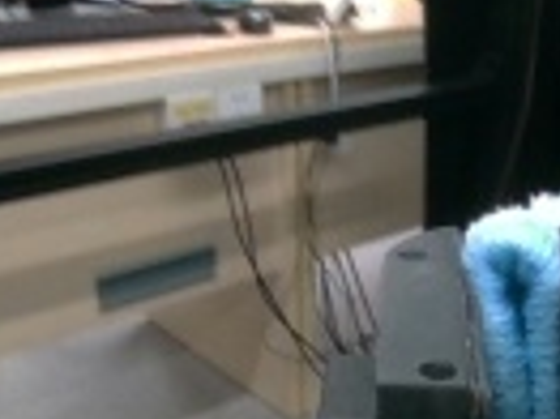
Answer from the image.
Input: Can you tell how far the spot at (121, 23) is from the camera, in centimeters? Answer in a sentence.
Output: Measured from the camera, the spot at (121, 23) is 159.1cm away.
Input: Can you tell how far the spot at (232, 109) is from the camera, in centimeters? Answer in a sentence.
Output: Looking through the camera, the spot at (232, 109) is about 150.3cm away.
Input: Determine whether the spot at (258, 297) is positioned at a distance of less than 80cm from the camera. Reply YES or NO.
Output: NO
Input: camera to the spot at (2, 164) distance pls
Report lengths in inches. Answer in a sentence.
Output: The estimated depth of the spot at (2, 164) from the camera is 39.7in.
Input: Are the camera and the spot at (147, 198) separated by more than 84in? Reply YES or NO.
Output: NO
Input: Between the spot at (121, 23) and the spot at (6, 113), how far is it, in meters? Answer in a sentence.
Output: The distance of the spot at (6, 113) from the spot at (121, 23) is about 0.362m.
